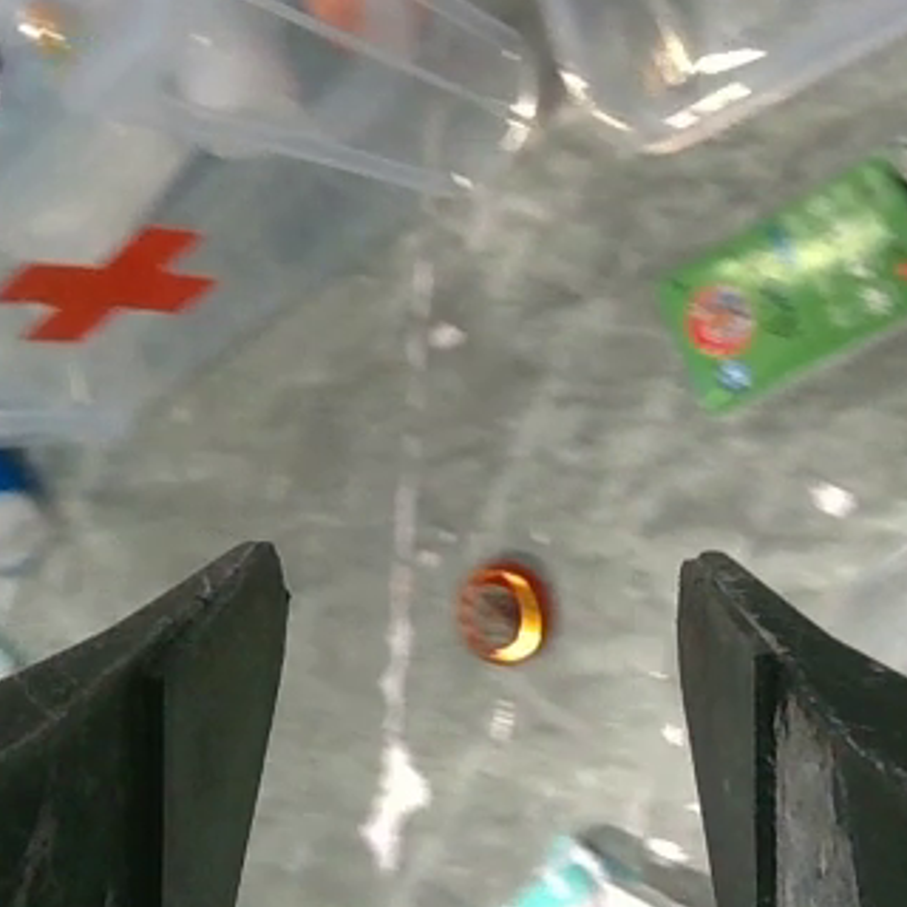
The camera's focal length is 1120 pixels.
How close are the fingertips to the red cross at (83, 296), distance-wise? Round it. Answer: 7 in
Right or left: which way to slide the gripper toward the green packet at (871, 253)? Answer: right
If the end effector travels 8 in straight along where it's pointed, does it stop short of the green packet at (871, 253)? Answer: no
